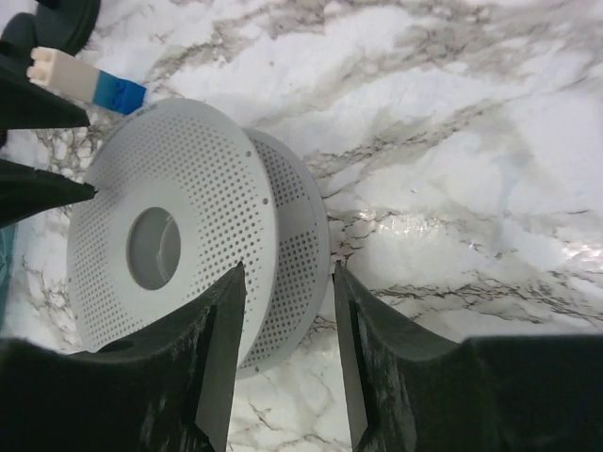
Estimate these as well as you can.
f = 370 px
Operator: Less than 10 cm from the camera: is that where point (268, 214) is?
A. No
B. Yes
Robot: A.
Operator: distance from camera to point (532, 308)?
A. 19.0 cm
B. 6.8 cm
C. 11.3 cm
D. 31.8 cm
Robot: A.
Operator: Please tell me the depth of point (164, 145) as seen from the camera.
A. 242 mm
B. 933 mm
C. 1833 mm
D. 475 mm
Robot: A.
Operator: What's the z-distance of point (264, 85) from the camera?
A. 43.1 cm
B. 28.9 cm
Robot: B.
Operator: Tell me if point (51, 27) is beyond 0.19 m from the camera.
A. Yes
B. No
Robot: A.
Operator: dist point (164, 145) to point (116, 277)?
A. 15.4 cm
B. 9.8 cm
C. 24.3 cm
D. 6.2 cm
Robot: B.
